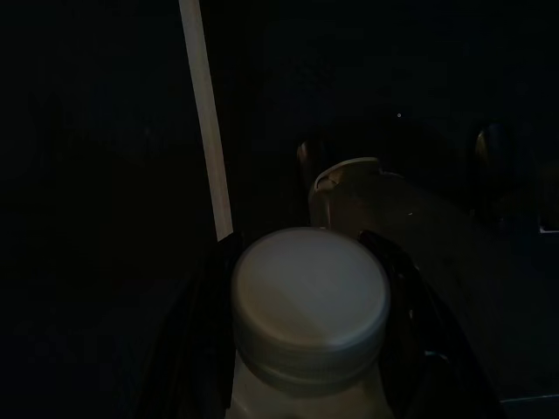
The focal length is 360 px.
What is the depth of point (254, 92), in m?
0.564
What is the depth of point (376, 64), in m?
0.560
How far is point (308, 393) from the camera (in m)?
0.075
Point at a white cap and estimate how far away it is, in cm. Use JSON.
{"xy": [311, 300], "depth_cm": 7.3}
